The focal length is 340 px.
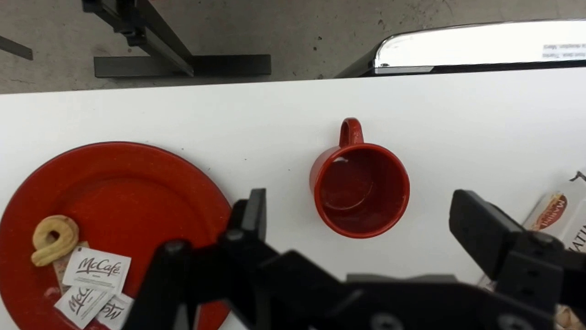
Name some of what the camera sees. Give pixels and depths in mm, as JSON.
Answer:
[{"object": "plate", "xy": [141, 202], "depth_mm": 380}, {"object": "bench", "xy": [458, 123], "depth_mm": 404}]

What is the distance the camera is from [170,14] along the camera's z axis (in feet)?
4.183

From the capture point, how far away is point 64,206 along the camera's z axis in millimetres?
370

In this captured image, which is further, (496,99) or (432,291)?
(496,99)

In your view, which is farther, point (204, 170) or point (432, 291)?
point (204, 170)

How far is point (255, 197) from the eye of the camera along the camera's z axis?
0.480 feet

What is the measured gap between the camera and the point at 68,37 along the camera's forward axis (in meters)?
1.282

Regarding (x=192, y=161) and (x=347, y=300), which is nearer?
(x=347, y=300)

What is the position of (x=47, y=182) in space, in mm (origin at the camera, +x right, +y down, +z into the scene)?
(-260, 18, 357)

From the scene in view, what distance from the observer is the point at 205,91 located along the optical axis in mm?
380

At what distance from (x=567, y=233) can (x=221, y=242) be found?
38.1 cm

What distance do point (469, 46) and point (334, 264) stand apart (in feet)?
1.016

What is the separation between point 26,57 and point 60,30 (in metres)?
0.947

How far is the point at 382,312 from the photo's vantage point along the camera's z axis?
7.5 cm

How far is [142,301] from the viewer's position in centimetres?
8.4

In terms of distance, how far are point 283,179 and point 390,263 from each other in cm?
16.7

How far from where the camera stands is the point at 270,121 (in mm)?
387

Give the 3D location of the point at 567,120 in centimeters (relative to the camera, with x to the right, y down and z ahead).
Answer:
(33.8, -5.5, 41.3)
